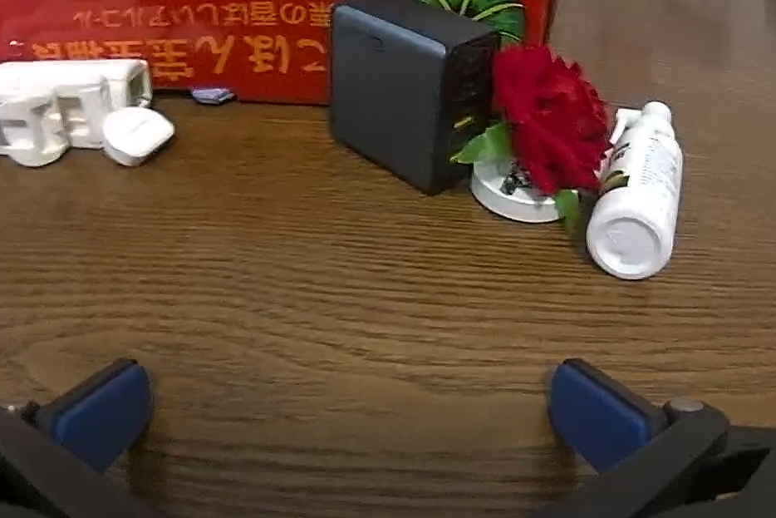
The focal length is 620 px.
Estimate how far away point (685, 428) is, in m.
0.078
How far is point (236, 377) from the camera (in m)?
0.160
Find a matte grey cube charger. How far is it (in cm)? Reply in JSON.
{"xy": [410, 112], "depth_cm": 20.8}
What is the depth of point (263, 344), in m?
0.169
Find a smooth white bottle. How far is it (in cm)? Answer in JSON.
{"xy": [640, 191], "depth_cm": 17.8}
